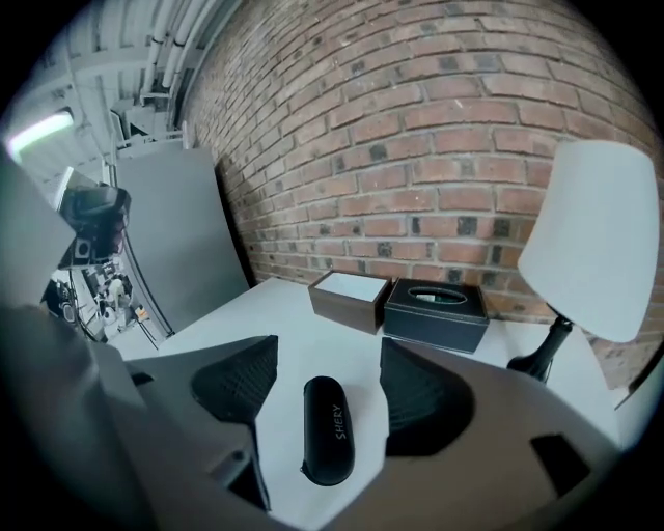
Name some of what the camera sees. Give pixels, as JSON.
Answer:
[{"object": "black oblong hard-shell case", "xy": [327, 429]}]

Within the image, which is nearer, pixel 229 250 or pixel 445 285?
pixel 445 285

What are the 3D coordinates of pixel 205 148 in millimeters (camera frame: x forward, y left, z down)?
(587, 662, -609)

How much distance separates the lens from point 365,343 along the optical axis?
13.37 inches

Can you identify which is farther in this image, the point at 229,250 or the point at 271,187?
the point at 229,250

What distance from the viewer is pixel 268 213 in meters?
0.63

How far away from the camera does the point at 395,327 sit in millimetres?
317

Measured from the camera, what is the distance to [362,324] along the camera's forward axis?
1.197ft

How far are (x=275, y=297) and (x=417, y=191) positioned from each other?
0.61m

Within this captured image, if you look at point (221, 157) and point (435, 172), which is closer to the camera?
point (435, 172)

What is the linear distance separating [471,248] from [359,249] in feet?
0.94

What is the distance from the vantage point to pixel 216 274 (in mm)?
752

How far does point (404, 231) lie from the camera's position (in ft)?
1.17

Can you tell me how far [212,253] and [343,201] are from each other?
74.8cm

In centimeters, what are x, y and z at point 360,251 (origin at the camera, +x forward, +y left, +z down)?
(44.8, -8.8, -3.4)

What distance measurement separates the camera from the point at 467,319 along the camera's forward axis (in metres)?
0.22

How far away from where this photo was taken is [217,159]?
73.4cm

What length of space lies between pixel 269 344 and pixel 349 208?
399 millimetres
